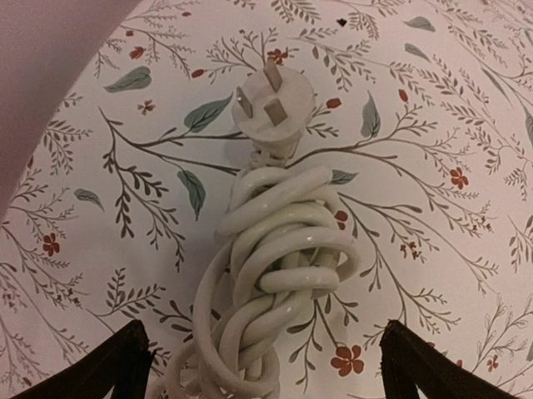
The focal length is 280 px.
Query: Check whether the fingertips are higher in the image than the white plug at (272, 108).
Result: no
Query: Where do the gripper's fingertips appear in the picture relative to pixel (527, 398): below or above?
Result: above
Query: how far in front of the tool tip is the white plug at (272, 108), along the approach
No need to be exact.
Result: 5 cm
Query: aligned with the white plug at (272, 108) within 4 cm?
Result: no
